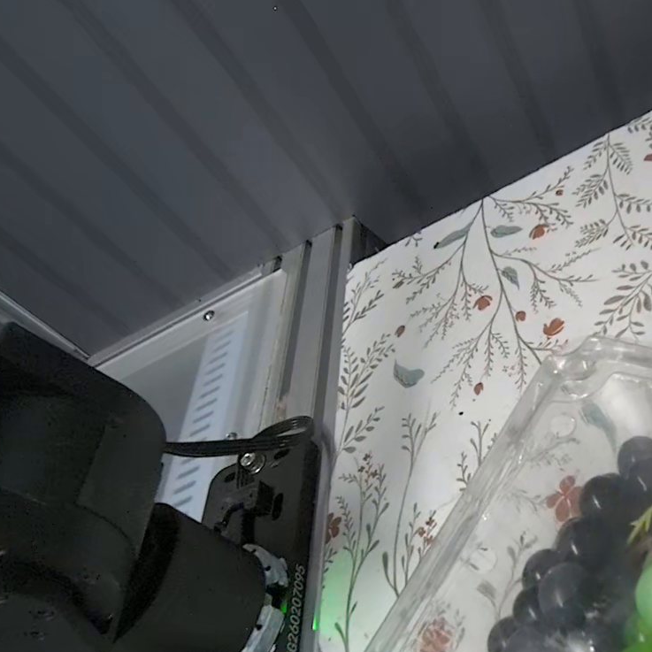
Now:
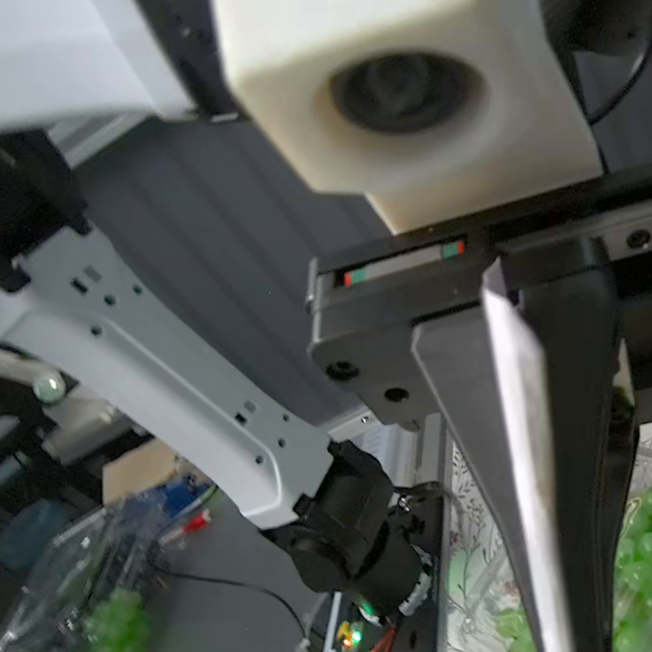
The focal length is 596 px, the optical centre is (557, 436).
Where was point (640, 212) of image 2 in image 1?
moved
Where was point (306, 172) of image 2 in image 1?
moved
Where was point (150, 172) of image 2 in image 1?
out of view
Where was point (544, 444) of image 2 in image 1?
moved
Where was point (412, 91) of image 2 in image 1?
moved
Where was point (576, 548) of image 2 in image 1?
moved
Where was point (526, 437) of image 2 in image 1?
moved
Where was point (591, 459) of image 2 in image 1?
moved
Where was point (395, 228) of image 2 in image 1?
moved
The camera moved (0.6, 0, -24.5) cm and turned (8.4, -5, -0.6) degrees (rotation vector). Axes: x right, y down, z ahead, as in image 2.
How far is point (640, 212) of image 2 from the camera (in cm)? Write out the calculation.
Same point in image 1: it moved, so can't triangulate
Depth by eye ≈ 13.0 cm
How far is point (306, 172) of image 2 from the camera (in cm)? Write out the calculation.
Same point in image 1: it moved, so can't triangulate
Depth by eye ≈ 9.2 cm
